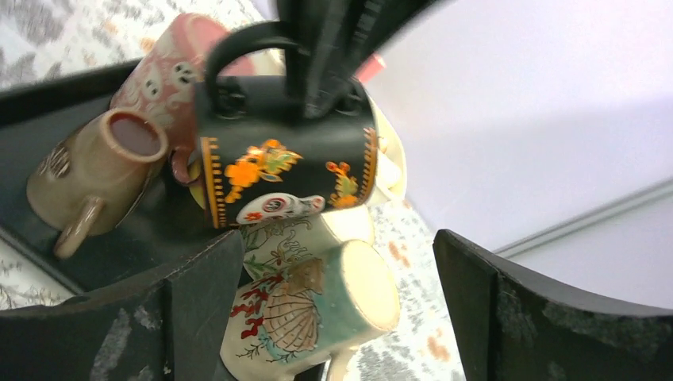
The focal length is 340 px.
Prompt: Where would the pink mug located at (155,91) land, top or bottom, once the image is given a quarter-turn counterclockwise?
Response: Bottom.

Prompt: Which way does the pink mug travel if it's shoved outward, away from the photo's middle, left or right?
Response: Left.

